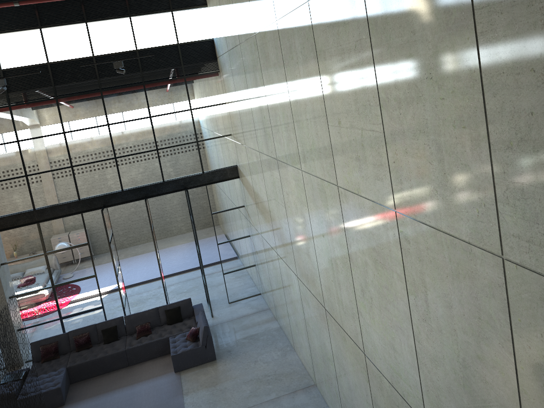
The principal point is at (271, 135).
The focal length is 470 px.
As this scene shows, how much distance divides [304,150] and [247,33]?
120 inches

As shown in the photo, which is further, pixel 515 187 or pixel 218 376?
pixel 218 376

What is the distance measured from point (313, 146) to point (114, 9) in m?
7.92

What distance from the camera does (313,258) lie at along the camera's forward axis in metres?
7.51

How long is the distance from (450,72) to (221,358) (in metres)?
9.46

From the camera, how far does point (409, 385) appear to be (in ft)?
16.3

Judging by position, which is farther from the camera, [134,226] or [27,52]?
[134,226]

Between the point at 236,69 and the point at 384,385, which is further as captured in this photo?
the point at 236,69

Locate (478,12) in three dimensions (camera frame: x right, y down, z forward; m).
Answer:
(1.29, -0.77, 2.91)

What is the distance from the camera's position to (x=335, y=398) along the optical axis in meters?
7.92

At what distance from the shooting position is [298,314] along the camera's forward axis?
9375 mm

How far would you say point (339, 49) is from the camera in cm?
498

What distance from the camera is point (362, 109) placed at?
187 inches

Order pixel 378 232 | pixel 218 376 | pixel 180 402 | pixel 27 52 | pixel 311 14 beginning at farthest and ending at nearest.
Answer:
pixel 27 52, pixel 218 376, pixel 180 402, pixel 311 14, pixel 378 232

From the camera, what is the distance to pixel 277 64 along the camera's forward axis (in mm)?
7316

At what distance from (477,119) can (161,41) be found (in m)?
10.4

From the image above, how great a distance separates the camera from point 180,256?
57.7 feet

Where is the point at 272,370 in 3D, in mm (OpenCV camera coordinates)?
(6, 4954, 9865)

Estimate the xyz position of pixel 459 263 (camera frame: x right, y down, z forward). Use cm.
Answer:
(146, 100, 364)

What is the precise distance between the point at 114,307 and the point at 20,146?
5.86 meters

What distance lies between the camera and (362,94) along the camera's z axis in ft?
15.4

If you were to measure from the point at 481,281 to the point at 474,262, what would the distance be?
140 mm

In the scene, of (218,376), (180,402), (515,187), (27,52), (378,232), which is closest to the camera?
(515,187)
